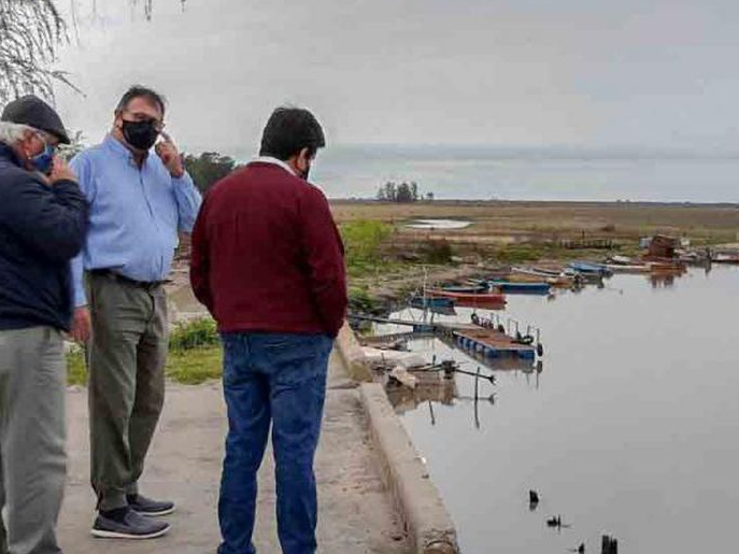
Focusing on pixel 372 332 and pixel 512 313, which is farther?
pixel 512 313

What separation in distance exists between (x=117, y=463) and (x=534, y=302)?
5541 cm

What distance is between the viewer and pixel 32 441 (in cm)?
431

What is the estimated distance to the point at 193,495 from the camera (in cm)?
610

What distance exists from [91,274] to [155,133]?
2.31ft

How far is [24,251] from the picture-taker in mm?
4305

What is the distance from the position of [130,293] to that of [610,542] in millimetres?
12038

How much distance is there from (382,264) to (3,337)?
62930 millimetres

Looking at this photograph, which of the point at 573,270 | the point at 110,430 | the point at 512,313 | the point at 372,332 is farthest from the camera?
the point at 573,270

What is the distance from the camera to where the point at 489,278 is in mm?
65912

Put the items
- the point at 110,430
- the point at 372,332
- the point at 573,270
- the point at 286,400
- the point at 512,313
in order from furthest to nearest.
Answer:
the point at 573,270 → the point at 512,313 → the point at 372,332 → the point at 110,430 → the point at 286,400

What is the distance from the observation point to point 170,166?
5.28 metres

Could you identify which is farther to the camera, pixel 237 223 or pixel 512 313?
pixel 512 313

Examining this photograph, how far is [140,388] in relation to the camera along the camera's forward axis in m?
5.35

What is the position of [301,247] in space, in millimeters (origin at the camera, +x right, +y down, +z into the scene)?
(-262, -114, 4313)

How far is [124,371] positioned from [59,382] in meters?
0.70

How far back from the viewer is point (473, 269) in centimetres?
7005

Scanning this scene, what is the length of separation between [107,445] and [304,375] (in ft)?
4.28

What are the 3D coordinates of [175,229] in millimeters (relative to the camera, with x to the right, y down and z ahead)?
(-917, -227, 5283)

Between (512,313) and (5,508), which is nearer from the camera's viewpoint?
(5,508)

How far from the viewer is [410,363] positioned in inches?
1314

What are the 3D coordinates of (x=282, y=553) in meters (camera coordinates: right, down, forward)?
(-0.36, 1.15, 4.66)

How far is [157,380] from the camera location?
536 cm
